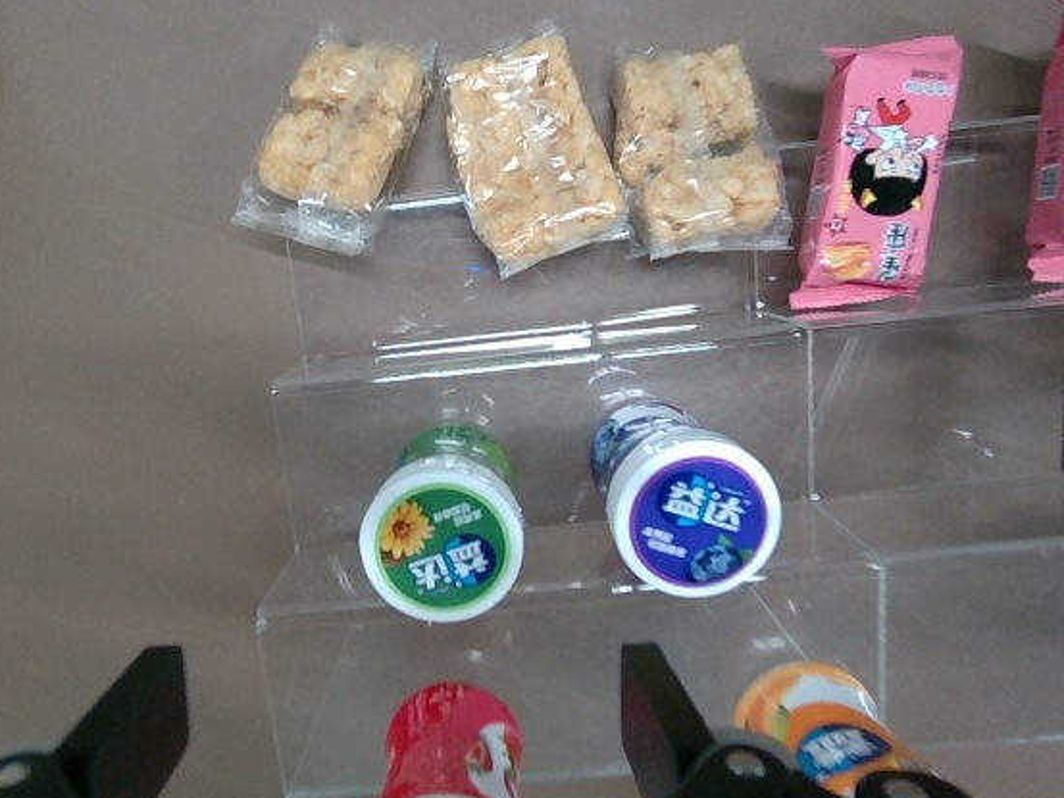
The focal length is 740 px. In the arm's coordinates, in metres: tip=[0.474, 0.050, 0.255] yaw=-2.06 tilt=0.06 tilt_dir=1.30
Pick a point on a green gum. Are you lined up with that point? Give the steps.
Green gum: at (441, 533)
Where the gripper would land: (445, 517)
Error right in the picture ≈ -0.002 m
Error up in the picture ≈ -0.005 m
Picture right, in the arm's axes = (cos(yaw), sin(yaw)) = (cos(-2.06), sin(-2.06)) = (-0.470, -0.883)
Picture up, in the arm's axes = (-sin(yaw), cos(yaw)) = (0.883, -0.470)
Move = error right * picture right + error up * picture up = -0.002 * (-0.470, -0.883) + (-0.005) * (0.883, -0.470) = (-0.003, 0.004) m
New position = tip + move = (0.474, 0.050) + (-0.003, 0.004) = (0.471, 0.054) m
Length of the move = sqrt((-0.003)^2 + 0.004^2) = 0.005 m
Lined up (within 0.02 m)? 0.005 < 0.02, so yes
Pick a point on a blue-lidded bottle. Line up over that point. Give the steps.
Blue-lidded bottle: at (689, 508)
Where the gripper would land: (445, 517)
Error right in the picture ≈ 0.080 m
Error up in the picture ≈ 0.002 m
Picture right, in the arm's axes = (cos(yaw), sin(yaw)) = (cos(-2.06), sin(-2.06)) = (-0.470, -0.883)
Picture up, in the arm's axes = (-sin(yaw), cos(yaw)) = (0.883, -0.470)
Move = error right * picture right + error up * picture up = 0.080 * (-0.470, -0.883) + 0.002 * (0.883, -0.470) = (-0.036, -0.072) m
New position = tip + move = (0.474, 0.050) + (-0.036, -0.072) = (0.438, -0.022) m
Length of the move = sqrt((-0.036)^2 + (-0.072)^2) = 0.080 m
Already lined up (within 0.02 m)? 0.080 >= 0.02, so no
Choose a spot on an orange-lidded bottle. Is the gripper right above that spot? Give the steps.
Orange-lidded bottle: at (820, 731)
Where the gripper would land: (445, 517)
Error right in the picture ≈ 0.120 m
Error up in the picture ≈ -0.068 m
Picture right, in the arm's axes = (cos(yaw), sin(yaw)) = (cos(-2.06), sin(-2.06)) = (-0.470, -0.883)
Picture up, in the arm's axes = (-sin(yaw), cos(yaw)) = (0.883, -0.470)
Move = error right * picture right + error up * picture up = 0.120 * (-0.470, -0.883) + (-0.068) * (0.883, -0.470) = (-0.116, -0.074) m
New position = tip + move = (0.474, 0.050) + (-0.116, -0.074) = (0.358, -0.024) m
Length of the move = sqrt((-0.116)^2 + (-0.074)^2) = 0.138 m
Lined up (within 0.02 m)? 0.138 >= 0.02, so no
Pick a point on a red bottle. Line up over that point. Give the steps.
Red bottle: at (445, 772)
Where the gripper would land: (445, 517)
Error right in the picture ≈ 0.000 m
Error up in the picture ≈ -0.075 m
Picture right, in the arm's axes = (cos(yaw), sin(yaw)) = (cos(-2.06), sin(-2.06)) = (-0.470, -0.883)
Picture up, in the arm's axes = (-sin(yaw), cos(yaw)) = (0.883, -0.470)
Move = error right * picture right + error up * picture up = 0.000 * (-0.470, -0.883) + (-0.075) * (0.883, -0.470) = (-0.066, 0.035) m
New position = tip + move = (0.474, 0.050) + (-0.066, 0.035) = (0.408, 0.085) m
Length of the move = sqrt((-0.066)^2 + 0.035^2) = 0.075 m
Already lined up (within 0.02 m)? 0.075 >= 0.02, so no
